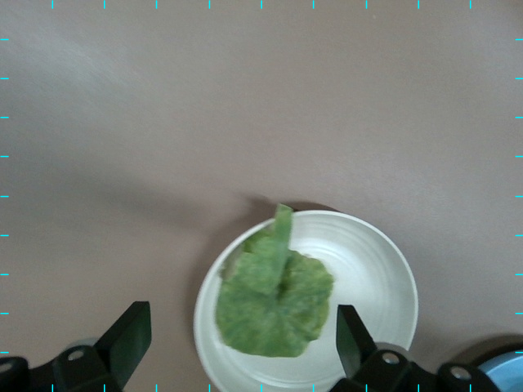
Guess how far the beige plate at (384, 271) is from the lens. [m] about 0.290 meters
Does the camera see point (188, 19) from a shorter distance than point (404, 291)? yes
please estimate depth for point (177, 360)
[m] about 0.296 meters
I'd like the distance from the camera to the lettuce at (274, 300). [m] about 0.280 meters
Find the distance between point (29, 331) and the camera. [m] about 0.276 meters
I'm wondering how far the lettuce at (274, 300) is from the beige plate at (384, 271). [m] about 0.105 meters
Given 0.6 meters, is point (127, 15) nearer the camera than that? yes
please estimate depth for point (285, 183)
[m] about 0.280 meters
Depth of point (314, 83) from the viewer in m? about 0.269 meters
